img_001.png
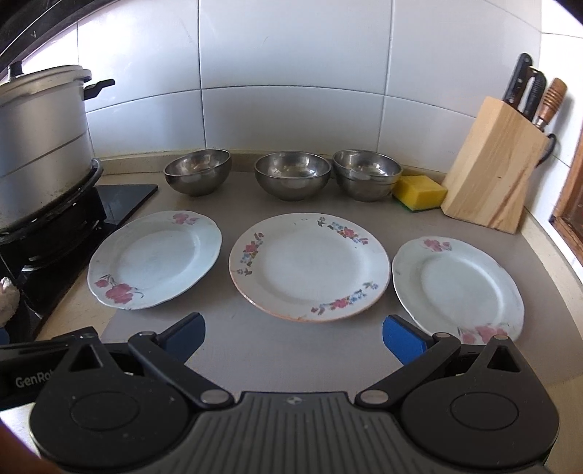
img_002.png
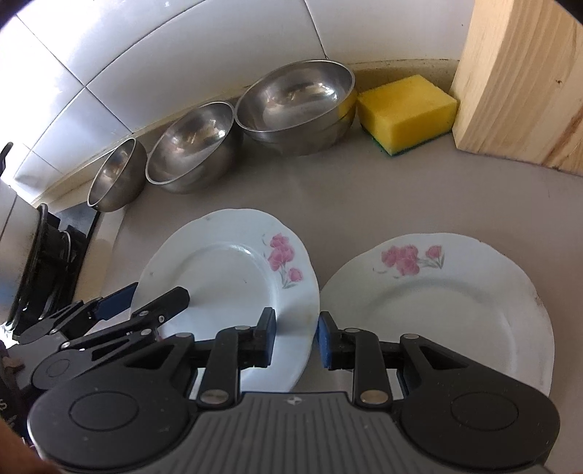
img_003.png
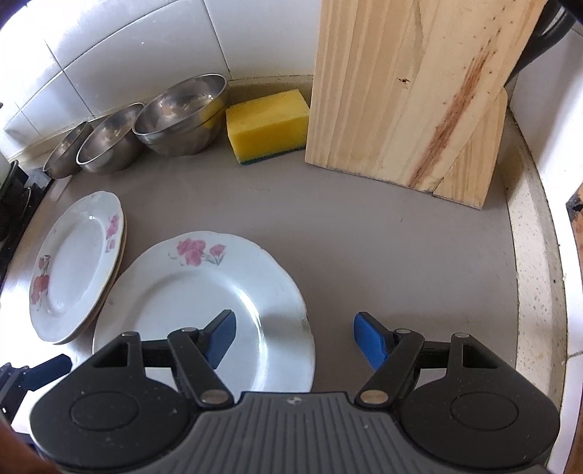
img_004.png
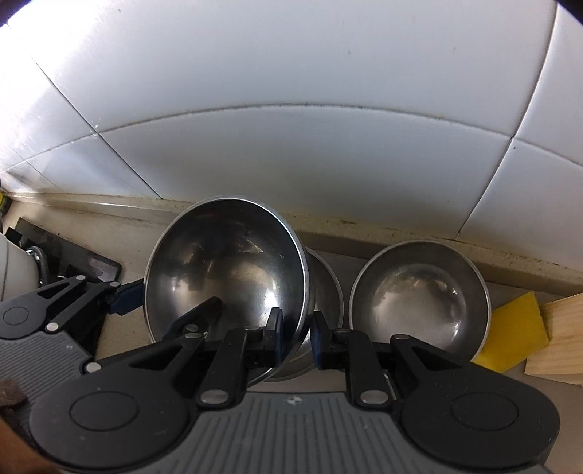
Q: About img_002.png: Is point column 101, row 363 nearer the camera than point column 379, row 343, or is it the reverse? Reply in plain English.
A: Point column 379, row 343 is nearer.
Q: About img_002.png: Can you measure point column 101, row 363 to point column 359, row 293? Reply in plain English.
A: Looks like 16.0 cm.
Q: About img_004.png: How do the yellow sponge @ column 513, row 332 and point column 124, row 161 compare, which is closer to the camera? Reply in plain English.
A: Closer: the yellow sponge @ column 513, row 332
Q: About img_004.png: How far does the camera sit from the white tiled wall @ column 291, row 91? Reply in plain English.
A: That's 12.2 cm.
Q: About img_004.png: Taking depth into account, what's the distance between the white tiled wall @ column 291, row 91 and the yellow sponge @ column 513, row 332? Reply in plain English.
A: Just about 24.5 cm.
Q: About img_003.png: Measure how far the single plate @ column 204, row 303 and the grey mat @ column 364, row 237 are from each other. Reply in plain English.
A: Somewhere around 12.1 cm.
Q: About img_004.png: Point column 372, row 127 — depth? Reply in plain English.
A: That's 13.0 cm.
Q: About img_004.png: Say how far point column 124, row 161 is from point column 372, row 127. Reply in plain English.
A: Somewhere around 24.3 cm.
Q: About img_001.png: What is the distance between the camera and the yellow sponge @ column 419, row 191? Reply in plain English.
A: That's 37.6 cm.
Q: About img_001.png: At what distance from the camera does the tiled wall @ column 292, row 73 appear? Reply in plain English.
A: Its depth is about 38.1 cm.
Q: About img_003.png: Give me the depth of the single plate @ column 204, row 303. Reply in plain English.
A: 17.6 cm or so.
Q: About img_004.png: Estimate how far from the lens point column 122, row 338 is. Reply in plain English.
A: It's 28.3 cm away.
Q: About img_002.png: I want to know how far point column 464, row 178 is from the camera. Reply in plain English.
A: 18.4 cm from the camera.
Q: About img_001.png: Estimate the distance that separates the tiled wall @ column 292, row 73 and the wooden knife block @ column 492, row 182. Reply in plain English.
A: About 37.4 cm apart.
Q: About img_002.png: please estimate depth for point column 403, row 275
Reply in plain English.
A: Maybe 16.3 cm.
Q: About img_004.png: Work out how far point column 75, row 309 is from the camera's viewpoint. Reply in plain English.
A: Close to 11.4 cm.
